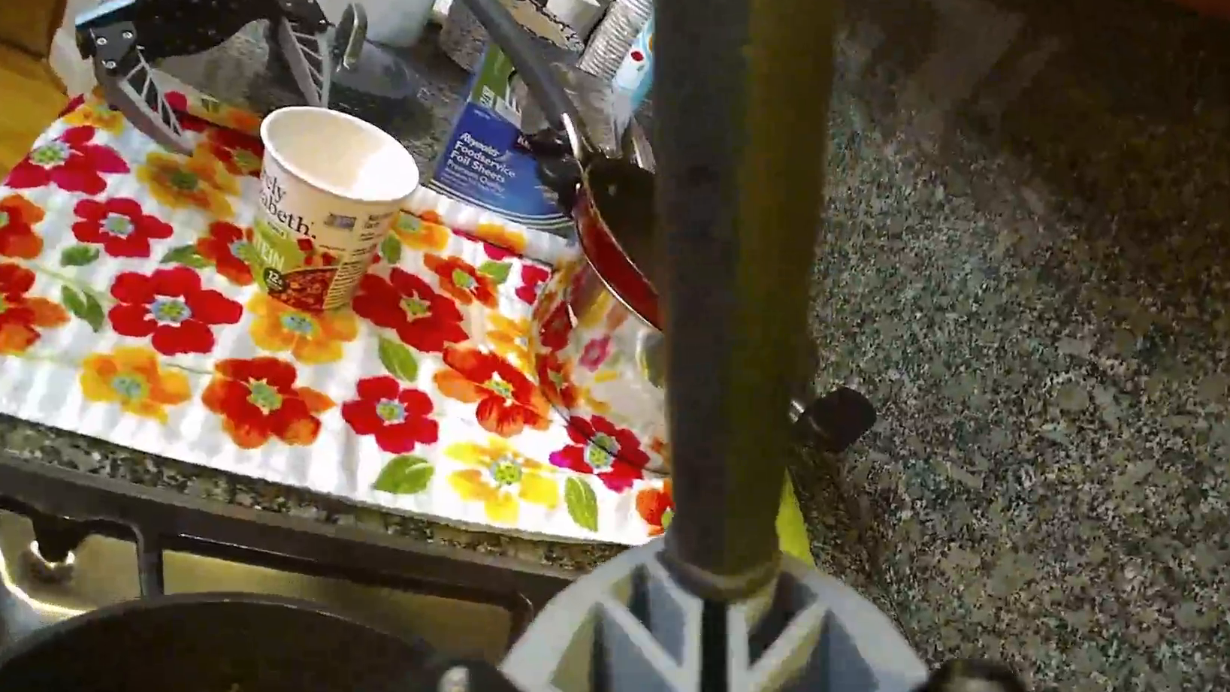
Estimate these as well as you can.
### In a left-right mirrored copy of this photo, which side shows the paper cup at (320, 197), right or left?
Right.

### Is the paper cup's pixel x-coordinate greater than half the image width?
No.

